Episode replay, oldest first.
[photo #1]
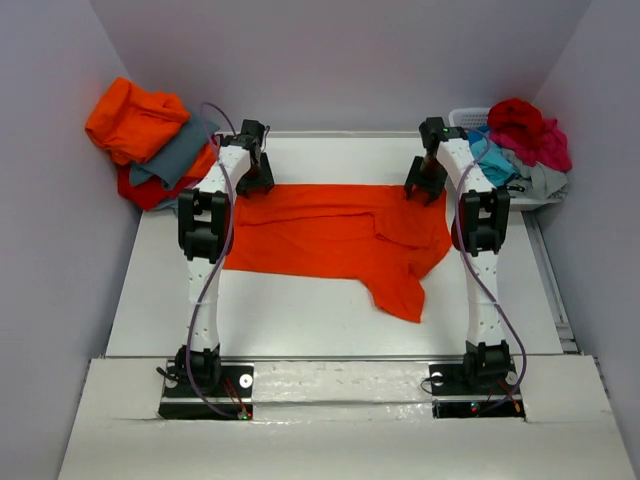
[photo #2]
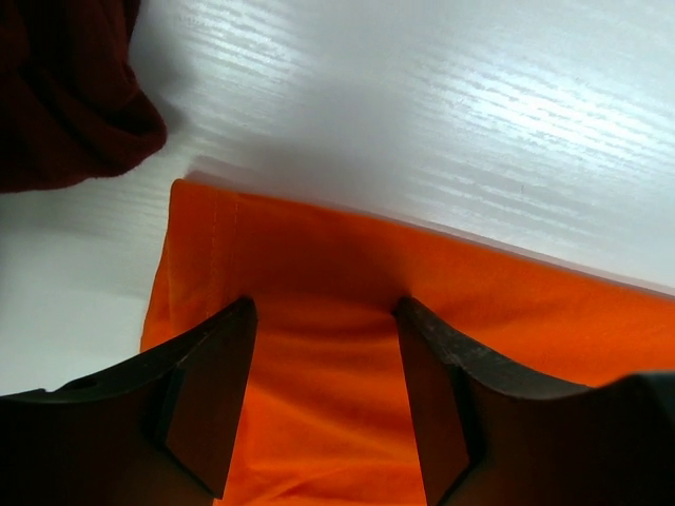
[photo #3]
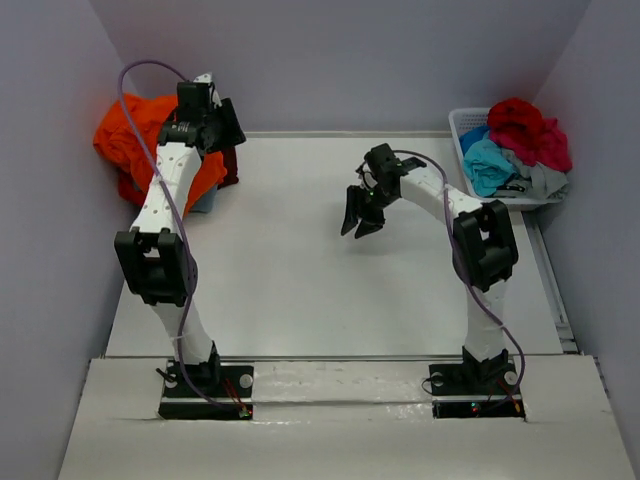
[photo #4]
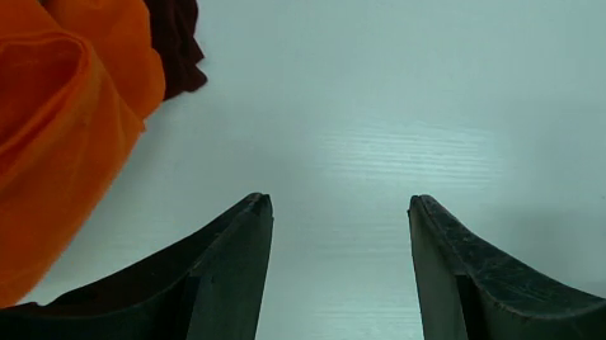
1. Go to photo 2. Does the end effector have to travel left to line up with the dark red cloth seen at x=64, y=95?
Yes.
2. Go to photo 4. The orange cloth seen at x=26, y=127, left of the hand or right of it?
Hmm, left.
